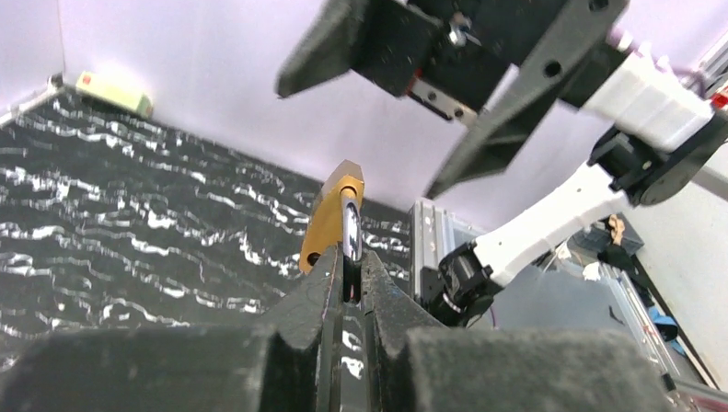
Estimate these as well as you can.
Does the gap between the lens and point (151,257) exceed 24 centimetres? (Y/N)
Y

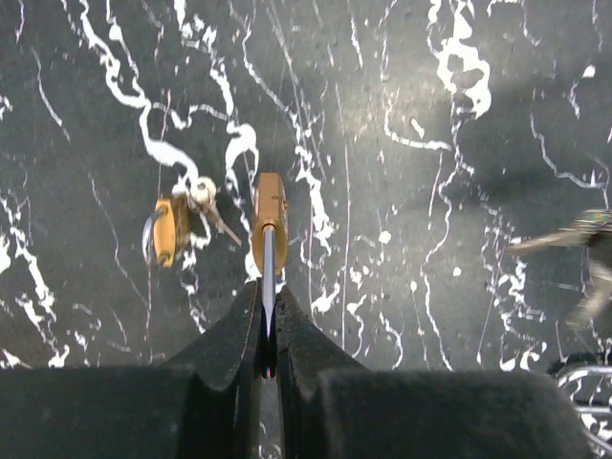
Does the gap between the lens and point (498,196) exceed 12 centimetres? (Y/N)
Y

